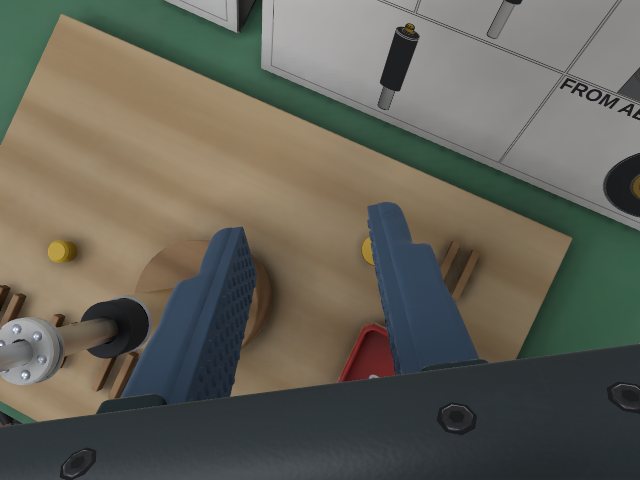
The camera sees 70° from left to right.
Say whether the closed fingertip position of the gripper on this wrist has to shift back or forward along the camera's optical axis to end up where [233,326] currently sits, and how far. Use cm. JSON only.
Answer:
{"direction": "back", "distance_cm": 3.2}

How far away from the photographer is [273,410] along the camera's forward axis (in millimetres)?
63

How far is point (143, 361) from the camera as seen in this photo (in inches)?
3.83

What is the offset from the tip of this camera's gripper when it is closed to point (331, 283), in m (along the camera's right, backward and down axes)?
(0.012, -0.207, 0.034)

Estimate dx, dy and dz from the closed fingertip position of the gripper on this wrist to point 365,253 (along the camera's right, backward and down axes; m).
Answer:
(0.039, -0.201, 0.010)

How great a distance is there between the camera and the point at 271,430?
6.0 cm

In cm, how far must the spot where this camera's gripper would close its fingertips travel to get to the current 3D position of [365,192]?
21.4

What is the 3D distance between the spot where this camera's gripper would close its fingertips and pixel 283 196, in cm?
21.8

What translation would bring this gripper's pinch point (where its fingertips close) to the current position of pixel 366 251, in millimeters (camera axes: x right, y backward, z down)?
(40, -201, 9)

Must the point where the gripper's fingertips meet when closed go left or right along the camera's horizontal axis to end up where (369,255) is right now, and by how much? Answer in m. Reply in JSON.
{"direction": "right", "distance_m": 0.042}

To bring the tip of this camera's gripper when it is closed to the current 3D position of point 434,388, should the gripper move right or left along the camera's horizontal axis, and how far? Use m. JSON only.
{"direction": "right", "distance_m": 0.019}

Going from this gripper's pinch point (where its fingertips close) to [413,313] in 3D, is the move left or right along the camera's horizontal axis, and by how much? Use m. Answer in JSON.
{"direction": "right", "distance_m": 0.023}

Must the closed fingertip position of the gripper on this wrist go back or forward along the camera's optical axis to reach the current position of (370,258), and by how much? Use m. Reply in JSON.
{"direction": "forward", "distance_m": 0.201}

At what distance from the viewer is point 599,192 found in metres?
0.339

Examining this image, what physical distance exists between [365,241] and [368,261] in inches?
0.62

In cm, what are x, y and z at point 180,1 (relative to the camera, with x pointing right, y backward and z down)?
(-11.9, -38.8, -20.4)

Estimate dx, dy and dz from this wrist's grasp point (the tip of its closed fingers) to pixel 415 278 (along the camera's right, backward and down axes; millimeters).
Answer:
(26, 47, 8)

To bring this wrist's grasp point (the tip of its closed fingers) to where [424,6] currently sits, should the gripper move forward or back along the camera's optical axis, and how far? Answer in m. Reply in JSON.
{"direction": "forward", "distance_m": 0.133}
